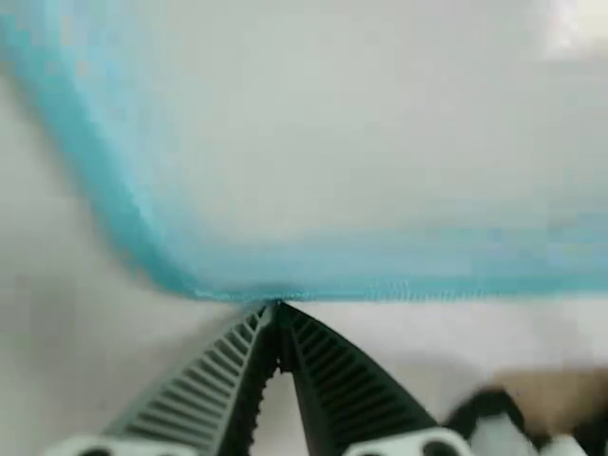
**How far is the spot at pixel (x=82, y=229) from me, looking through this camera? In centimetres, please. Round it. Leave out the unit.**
13

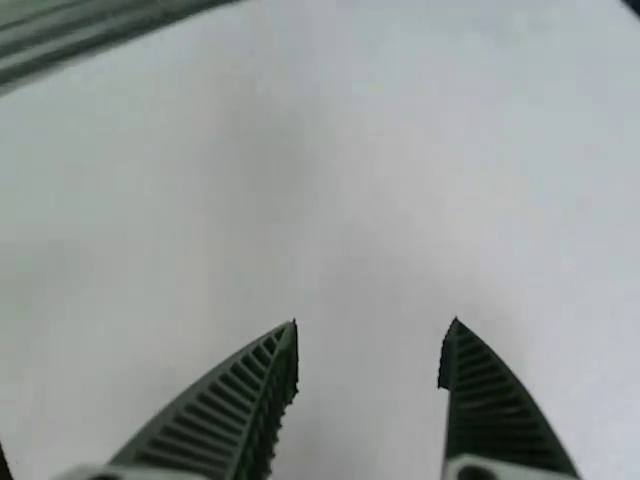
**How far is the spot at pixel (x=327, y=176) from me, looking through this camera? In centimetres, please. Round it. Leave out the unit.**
34

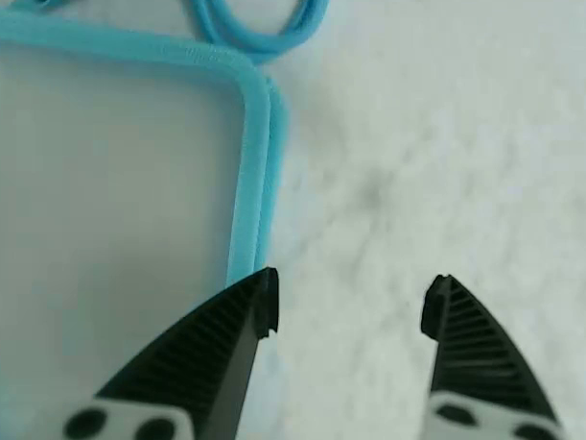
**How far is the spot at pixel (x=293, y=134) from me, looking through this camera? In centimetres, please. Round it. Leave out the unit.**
18

